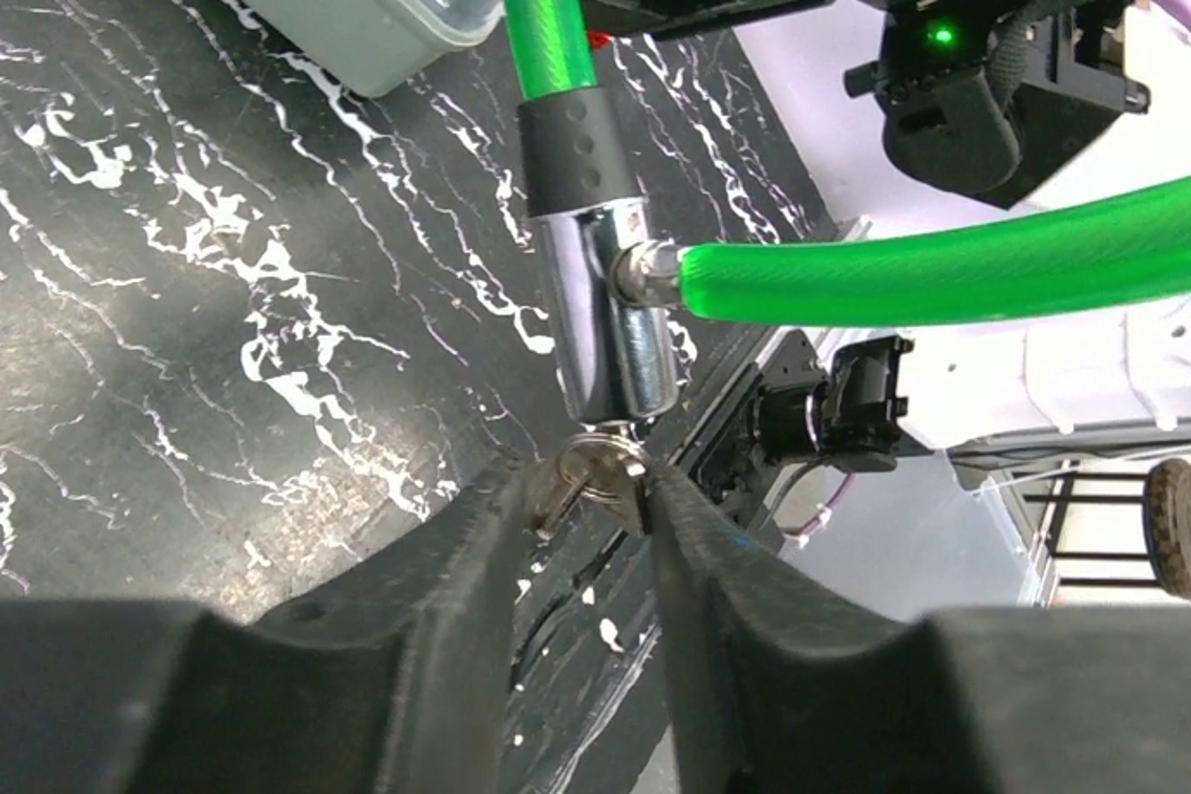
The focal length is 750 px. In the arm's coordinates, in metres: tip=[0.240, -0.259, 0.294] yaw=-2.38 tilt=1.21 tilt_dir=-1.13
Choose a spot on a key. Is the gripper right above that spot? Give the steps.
Key: at (588, 469)
Where the gripper would land: (582, 474)
Error right in the image ≈ -0.005 m
Error up in the image ≈ 0.001 m
Image right, in the arm's axes = (cos(yaw), sin(yaw)) = (cos(-2.38), sin(-2.38)) = (-0.724, -0.690)
Image up, in the arm's axes = (-sin(yaw), cos(yaw)) = (0.690, -0.724)
Move = error right × image right + error up × image up = -0.005 × (-0.724, -0.690) + 0.001 × (0.690, -0.724) = (0.004, 0.003) m
Goal = tip + move = (0.240, -0.259) + (0.004, 0.003) = (0.244, -0.256) m
Length of the move = √(0.004² + 0.003²) = 0.005 m
Lined up (within 0.02 m)? 0.005 < 0.02, so yes
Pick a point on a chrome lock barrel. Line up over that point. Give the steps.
Chrome lock barrel: at (609, 319)
Where the gripper would land: (582, 474)
Error right in the image ≈ -0.015 m (measured in the arm's xy plane; from this camera angle, the point appears right of the landing spot)
Error up in the image ≈ 0.024 m
Image right, in the arm's axes = (cos(yaw), sin(yaw)) = (cos(-2.38), sin(-2.38)) = (-0.724, -0.690)
Image up, in the arm's axes = (-sin(yaw), cos(yaw)) = (0.690, -0.724)
Move = error right × image right + error up × image up = -0.015 × (-0.724, -0.690) + 0.024 × (0.690, -0.724) = (0.027, -0.007) m
Goal = tip + move = (0.240, -0.259) + (0.027, -0.007) = (0.267, -0.266) m
Length of the move = √(0.027² + (-0.007)²) = 0.028 m
Lined up before moving (within 0.02 m)? 0.028 ≥ 0.02, so no
